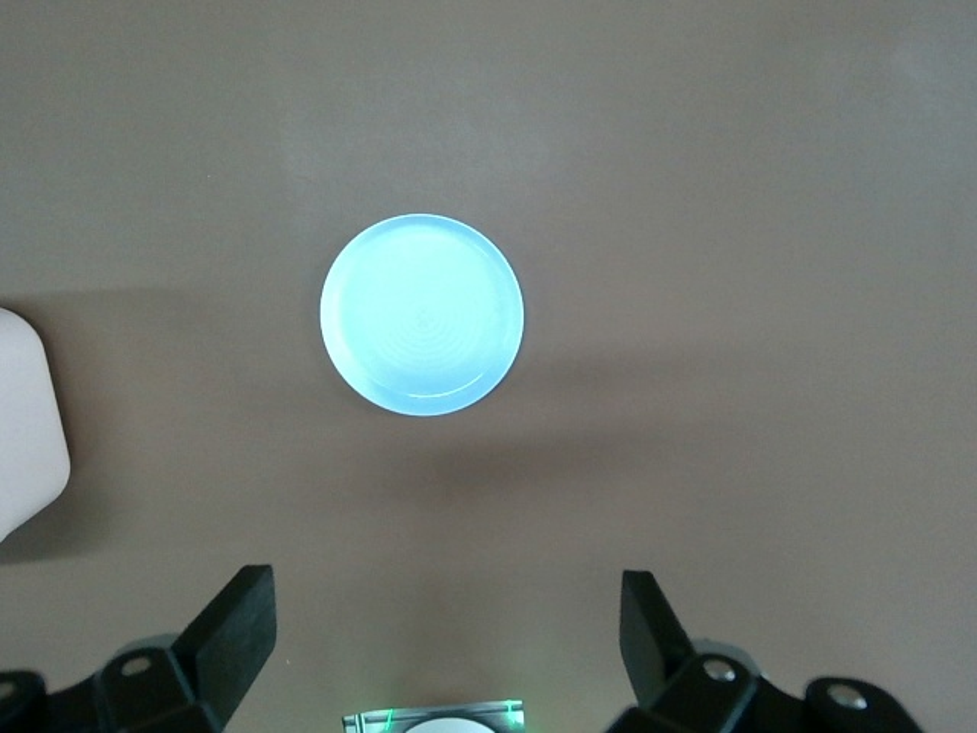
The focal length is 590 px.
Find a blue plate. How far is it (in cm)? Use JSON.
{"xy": [422, 298], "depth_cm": 54.8}
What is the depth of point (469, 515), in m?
0.600
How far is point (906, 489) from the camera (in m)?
0.612
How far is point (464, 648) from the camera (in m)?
0.632
